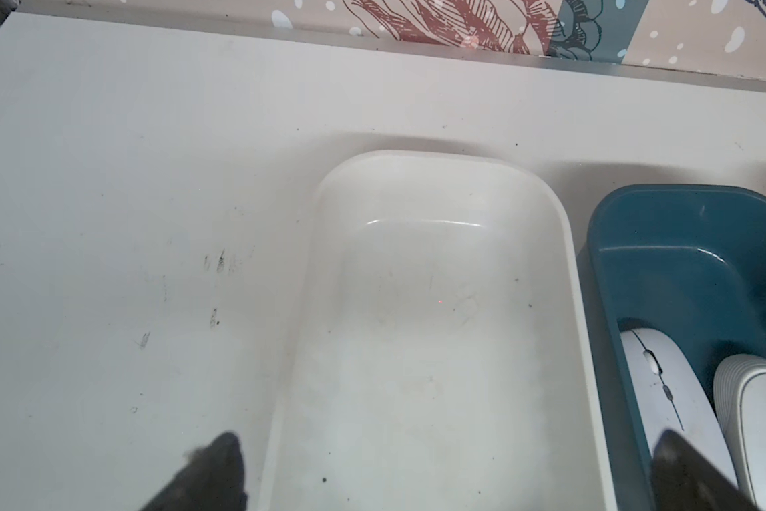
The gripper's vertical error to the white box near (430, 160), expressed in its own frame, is 29 millimeters down.
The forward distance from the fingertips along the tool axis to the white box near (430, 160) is 219 millimeters.
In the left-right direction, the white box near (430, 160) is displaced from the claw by 9 millimeters to the left.
